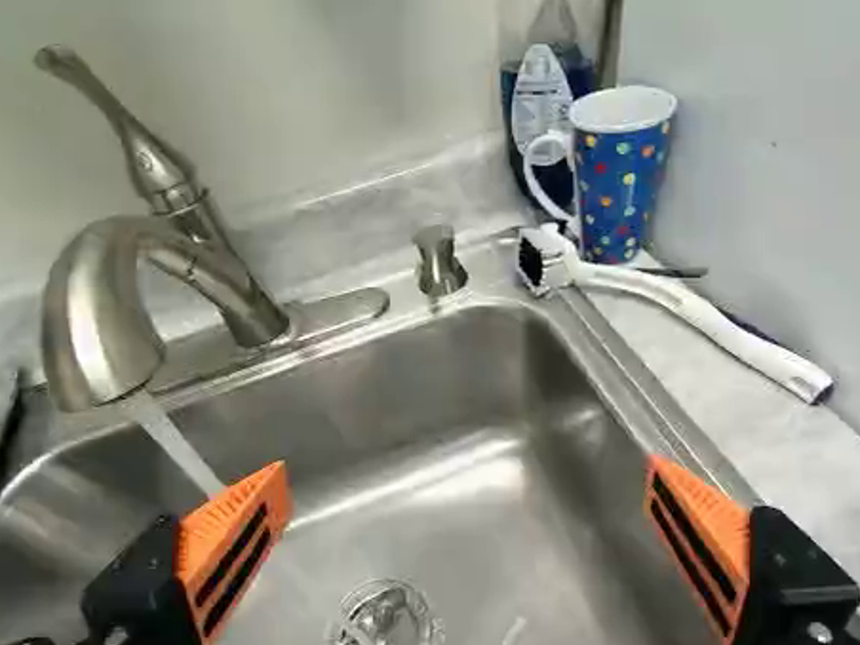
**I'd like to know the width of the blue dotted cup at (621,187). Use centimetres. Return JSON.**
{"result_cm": 12.3}

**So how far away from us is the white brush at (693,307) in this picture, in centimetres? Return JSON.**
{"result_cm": 38.3}

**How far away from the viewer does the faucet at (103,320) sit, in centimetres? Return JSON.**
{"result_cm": 20.4}

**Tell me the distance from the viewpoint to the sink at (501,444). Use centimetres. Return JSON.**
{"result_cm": 55.4}

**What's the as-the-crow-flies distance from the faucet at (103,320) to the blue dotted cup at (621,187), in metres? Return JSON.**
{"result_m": 0.382}

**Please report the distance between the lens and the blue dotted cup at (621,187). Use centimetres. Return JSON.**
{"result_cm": 39.4}

